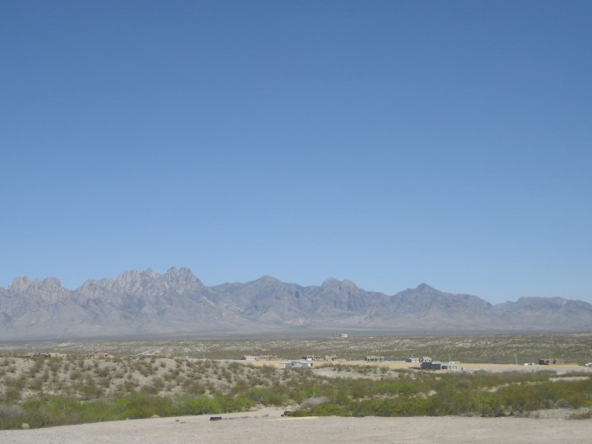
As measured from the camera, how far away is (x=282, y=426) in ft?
70.9

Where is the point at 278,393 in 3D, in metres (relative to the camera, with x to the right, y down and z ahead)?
(-0.88, 8.72, 35.90)

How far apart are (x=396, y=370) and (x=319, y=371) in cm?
613

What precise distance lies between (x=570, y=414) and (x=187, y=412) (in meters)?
14.5

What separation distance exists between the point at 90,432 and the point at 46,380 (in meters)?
16.2

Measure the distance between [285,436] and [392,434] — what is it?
2.86m

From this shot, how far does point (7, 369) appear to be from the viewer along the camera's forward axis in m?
36.7

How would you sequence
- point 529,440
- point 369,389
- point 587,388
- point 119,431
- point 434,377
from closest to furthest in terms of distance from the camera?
point 529,440, point 119,431, point 587,388, point 369,389, point 434,377

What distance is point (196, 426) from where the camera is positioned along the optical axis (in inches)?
886

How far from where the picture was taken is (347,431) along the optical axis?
779 inches

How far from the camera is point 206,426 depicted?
73.7 feet

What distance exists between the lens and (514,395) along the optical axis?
2405 cm

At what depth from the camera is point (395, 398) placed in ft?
97.7

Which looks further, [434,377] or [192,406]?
[434,377]

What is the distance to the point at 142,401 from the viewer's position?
29.0 metres

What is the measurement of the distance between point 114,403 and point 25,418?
19.0ft

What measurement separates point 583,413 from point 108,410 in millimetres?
17237

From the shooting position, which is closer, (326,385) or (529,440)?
(529,440)

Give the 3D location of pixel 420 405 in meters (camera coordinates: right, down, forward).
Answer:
(4.40, 6.48, 24.96)

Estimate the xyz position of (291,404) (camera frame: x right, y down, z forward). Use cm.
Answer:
(-22, 850, 3275)

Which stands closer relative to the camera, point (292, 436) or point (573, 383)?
point (292, 436)

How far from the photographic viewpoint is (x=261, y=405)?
32259 millimetres

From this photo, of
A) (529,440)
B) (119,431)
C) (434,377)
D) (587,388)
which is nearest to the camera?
(529,440)
